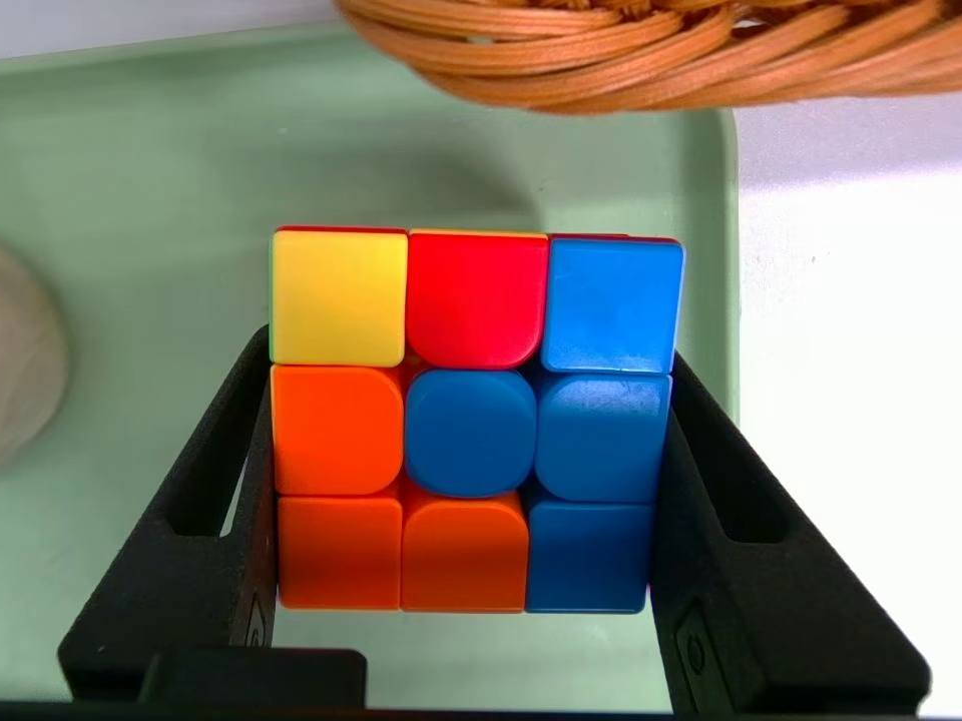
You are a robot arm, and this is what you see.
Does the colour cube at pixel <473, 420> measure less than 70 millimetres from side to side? Yes.
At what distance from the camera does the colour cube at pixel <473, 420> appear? Roughly 97 millimetres.
